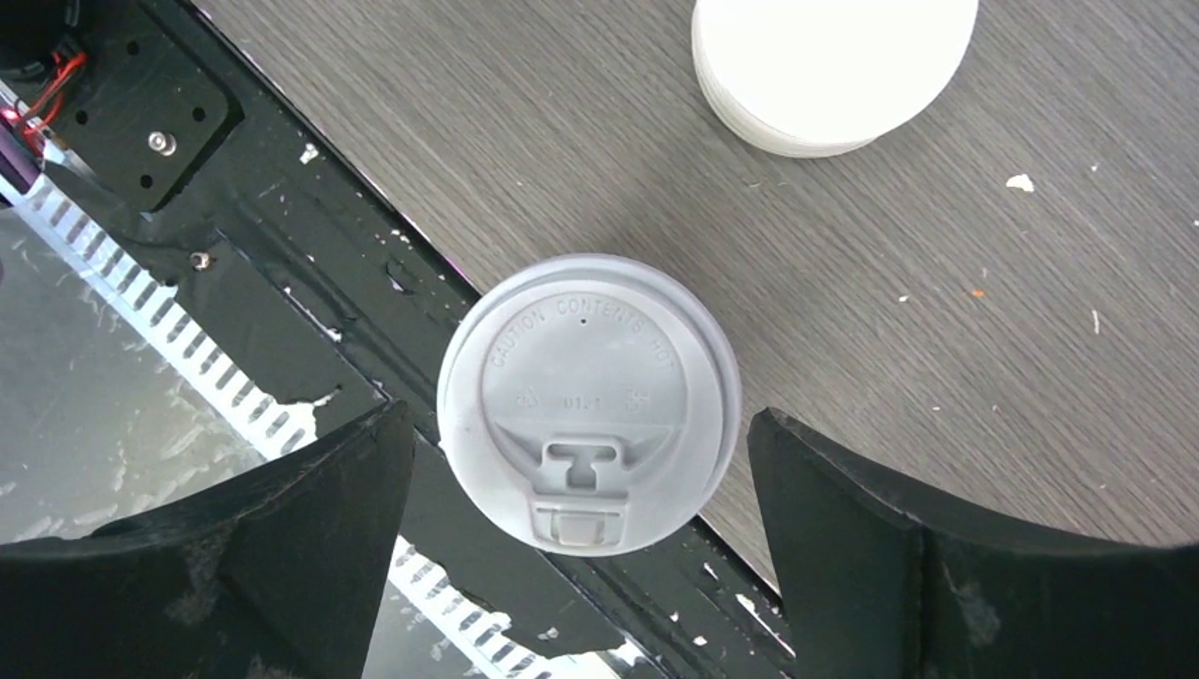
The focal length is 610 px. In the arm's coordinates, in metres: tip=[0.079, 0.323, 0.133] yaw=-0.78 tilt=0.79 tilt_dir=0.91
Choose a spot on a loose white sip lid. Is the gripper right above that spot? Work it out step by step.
Loose white sip lid: pixel (587, 405)
Spot straight below the gripper: (586, 410)
Offset right in the picture ~ 0.000 m
Offset up in the picture ~ 0.001 m
Picture right, in the arm's axes = (cos(yaw), sin(yaw)) = (cos(-0.78), sin(-0.78)) = (0.711, -0.703)
Picture up, in the arm's axes = (-sin(yaw), cos(yaw)) = (0.703, 0.711)
Move = offset right * picture right + offset up * picture up = 0.000 * (0.711, -0.703) + 0.001 * (0.703, 0.711) = (0.001, 0.001) m
New position = tip + move = (0.079, 0.323) + (0.001, 0.001) = (0.080, 0.324) m
Length of the move = sqrt(0.001**2 + 0.001**2) = 0.001 m
Lined up (within 0.02 m)? 0.001 < 0.02, so yes
